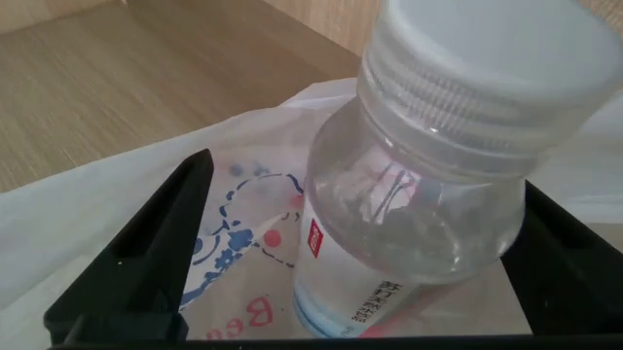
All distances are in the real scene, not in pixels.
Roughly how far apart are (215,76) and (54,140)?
0.148 m

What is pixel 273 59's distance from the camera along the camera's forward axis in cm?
34.1

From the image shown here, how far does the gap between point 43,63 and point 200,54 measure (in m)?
0.149

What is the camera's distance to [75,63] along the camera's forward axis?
12.28 inches

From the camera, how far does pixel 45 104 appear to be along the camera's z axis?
278mm

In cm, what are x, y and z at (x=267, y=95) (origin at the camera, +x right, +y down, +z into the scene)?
(-4.2, -7.7, 30.8)

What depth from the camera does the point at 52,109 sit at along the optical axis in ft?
0.905

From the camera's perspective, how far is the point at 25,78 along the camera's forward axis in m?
0.295

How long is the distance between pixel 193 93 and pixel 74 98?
0.104 m

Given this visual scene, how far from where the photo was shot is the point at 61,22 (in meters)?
0.348

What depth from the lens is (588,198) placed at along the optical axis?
0.821 feet

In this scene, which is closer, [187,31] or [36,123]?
[36,123]

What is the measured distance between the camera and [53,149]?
25.2cm

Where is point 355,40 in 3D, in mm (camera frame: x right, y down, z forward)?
(42, -125, 293)

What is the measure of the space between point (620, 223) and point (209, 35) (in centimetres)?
42.1

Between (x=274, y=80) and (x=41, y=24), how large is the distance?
0.268m

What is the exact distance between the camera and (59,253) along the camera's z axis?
19.9 centimetres

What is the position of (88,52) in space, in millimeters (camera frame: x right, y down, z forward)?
(-230, -126, 323)

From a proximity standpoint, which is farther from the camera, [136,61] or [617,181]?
[136,61]

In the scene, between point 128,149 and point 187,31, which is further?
point 187,31

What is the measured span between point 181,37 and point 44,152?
182 millimetres
